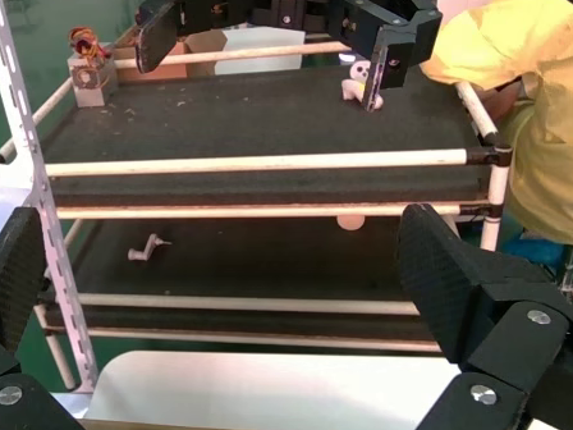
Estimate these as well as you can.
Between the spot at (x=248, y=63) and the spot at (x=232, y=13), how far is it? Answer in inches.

Approximately 58.8 inches

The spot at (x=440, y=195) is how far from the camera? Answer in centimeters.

Approximately 110.4 centimeters

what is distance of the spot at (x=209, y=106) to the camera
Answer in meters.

Approximately 1.432 meters

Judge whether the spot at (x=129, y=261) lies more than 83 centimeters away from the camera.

Yes

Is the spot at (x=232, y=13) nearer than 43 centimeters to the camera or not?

Yes

